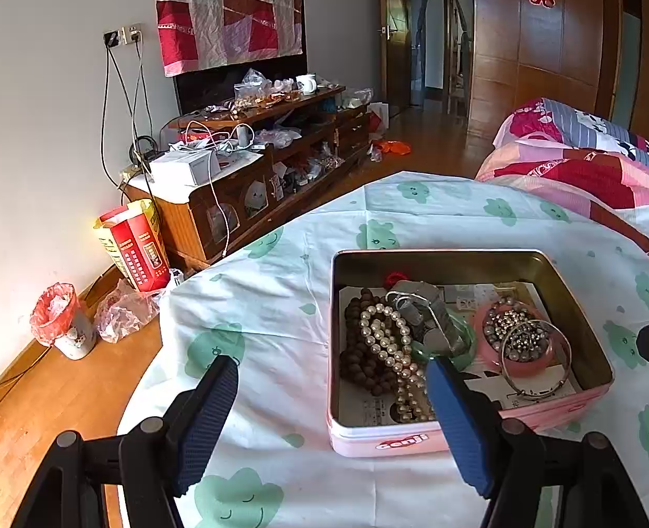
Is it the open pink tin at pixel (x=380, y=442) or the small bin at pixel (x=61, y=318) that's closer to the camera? the open pink tin
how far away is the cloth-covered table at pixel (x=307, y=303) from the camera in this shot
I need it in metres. ~0.270 metres
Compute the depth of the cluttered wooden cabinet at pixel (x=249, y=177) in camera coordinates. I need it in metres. ~1.187 metres
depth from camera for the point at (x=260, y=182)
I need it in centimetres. ~127.0 centimetres
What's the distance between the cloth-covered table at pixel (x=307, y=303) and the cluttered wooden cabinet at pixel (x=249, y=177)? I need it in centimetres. ~102.4 centimetres
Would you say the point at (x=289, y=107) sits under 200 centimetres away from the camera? yes
